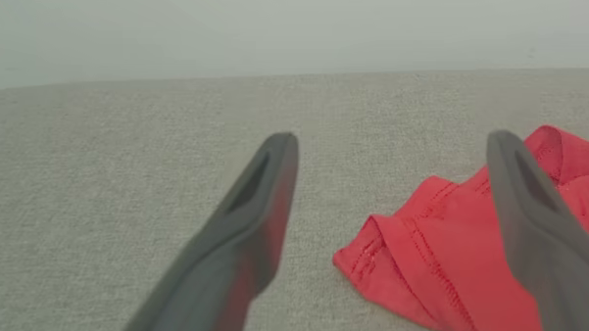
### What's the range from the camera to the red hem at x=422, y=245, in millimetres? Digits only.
230

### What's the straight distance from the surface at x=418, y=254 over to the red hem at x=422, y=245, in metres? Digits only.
0.005

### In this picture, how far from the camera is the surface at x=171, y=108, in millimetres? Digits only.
404

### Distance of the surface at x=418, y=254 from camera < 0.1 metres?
No.

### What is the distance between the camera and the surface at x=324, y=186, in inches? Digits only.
11.8

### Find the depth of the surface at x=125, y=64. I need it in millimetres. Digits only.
614

